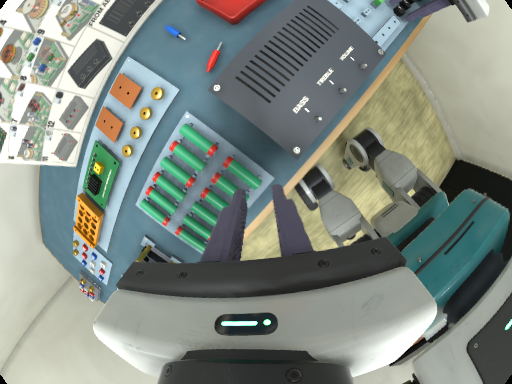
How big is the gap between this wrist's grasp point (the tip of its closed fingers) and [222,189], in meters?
0.099

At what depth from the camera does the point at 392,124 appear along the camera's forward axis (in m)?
0.981

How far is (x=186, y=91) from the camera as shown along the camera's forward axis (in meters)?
0.257

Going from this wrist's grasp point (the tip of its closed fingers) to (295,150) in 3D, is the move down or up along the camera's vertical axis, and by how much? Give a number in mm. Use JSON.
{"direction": "up", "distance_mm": 55}

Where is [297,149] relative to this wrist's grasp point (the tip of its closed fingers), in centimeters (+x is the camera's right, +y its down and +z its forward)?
(4.7, -5.7, 1.5)

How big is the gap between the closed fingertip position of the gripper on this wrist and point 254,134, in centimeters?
11.8

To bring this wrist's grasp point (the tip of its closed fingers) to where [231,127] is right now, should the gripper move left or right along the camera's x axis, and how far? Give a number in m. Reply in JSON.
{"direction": "left", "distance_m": 0.041}

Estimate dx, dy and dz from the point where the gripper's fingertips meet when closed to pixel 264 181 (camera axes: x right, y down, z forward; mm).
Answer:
(10, -22, 92)

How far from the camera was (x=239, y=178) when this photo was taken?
300 millimetres

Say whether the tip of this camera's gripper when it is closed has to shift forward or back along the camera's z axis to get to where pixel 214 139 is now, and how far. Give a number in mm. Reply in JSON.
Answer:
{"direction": "forward", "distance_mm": 70}

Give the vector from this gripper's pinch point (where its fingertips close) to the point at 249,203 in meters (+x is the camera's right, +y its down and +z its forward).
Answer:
(-0.014, 0.014, 0.106)

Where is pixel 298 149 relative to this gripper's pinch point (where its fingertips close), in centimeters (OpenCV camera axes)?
(4.8, -5.7, 1.3)

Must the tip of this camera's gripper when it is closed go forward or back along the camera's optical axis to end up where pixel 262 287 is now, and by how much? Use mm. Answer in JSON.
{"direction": "back", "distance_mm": 147}

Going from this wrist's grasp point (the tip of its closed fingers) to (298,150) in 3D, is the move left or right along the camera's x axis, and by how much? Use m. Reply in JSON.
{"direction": "right", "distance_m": 0.048}

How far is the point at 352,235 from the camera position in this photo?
0.581 metres

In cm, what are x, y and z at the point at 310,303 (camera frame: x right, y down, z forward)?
(1.7, 3.5, 5.0)

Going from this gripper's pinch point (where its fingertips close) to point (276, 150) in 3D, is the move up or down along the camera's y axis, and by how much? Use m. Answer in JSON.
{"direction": "up", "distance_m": 0.070}
